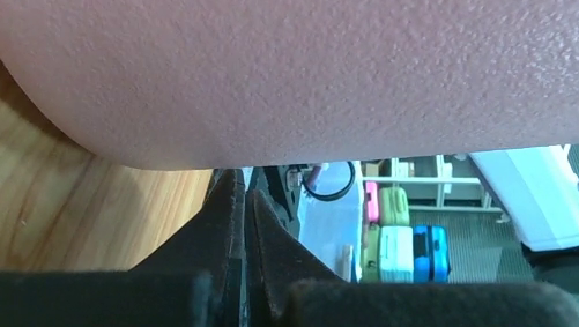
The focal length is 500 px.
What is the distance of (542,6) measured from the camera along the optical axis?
0.080m

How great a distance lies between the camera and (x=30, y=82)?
9.4 cm

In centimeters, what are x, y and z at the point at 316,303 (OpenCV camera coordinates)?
(0.2, 1.0, 3.6)

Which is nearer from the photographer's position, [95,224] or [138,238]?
[95,224]

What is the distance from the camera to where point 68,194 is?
0.117 m

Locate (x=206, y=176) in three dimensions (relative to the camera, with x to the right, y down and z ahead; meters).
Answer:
(-0.035, 0.005, 0.204)

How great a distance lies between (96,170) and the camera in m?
0.129

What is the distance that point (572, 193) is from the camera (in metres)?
0.403

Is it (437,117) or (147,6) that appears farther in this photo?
(437,117)

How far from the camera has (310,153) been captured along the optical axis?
4.62 inches

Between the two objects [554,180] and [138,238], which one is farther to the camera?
[554,180]

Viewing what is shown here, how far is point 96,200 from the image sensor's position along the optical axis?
129 mm

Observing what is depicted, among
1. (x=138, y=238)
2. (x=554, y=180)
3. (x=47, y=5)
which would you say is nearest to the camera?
(x=47, y=5)

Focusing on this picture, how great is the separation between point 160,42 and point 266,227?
45mm

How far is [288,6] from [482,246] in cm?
389.1

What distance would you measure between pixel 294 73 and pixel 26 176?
62 mm

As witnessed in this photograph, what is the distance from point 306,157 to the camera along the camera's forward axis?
120mm

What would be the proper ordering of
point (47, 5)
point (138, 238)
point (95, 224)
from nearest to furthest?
point (47, 5)
point (95, 224)
point (138, 238)

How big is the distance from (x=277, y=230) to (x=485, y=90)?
4.9cm

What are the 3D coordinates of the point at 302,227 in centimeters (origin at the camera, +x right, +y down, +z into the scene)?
(0.8, 4.7, 38.0)

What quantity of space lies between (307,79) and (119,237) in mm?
78

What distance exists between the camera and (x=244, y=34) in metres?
0.085
